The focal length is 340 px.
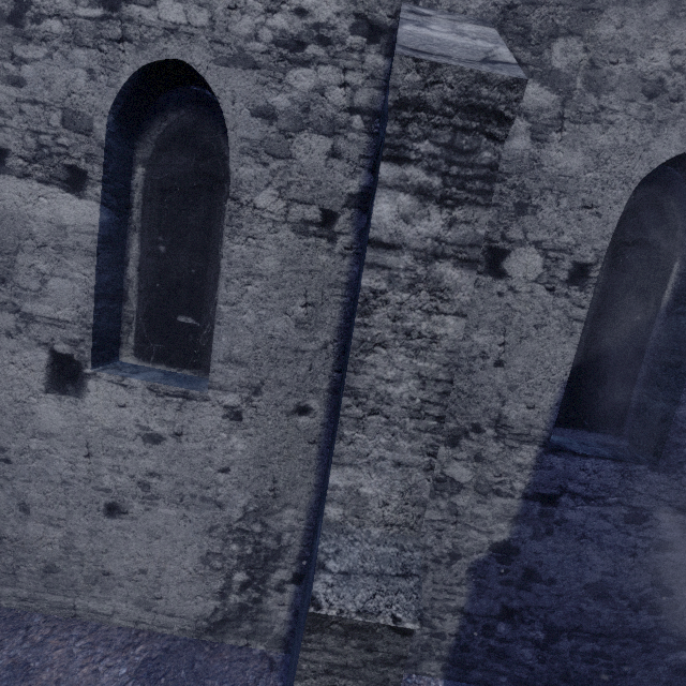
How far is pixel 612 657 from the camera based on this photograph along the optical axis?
354cm

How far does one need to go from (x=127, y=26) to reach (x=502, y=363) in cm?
414

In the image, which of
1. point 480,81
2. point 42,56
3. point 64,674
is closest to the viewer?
point 480,81

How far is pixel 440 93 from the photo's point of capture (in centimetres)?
174

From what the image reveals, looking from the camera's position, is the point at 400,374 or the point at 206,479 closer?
the point at 400,374

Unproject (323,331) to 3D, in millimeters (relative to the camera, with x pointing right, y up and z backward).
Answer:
(-176, 100, -3051)

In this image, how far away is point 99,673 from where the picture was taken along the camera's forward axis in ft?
10.2

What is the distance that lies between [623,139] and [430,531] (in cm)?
380

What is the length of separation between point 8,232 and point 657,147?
18.0ft

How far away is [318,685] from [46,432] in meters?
3.14

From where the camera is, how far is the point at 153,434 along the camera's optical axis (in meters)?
3.21

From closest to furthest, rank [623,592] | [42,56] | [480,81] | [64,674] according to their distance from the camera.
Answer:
[480,81]
[42,56]
[64,674]
[623,592]

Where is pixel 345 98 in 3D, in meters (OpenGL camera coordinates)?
(0.02, 1.97, -2.76)

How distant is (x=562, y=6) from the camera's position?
8.69 ft

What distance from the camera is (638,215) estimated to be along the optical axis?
320cm

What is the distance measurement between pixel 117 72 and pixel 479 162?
2.95 metres

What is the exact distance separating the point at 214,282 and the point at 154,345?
91cm

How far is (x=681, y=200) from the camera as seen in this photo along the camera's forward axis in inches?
125

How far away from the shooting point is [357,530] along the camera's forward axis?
2.07 m

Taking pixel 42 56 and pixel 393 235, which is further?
pixel 42 56

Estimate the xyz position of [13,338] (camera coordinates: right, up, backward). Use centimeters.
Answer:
(-297, 4, -309)

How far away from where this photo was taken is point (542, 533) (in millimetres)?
3332

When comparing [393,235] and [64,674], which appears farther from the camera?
[64,674]
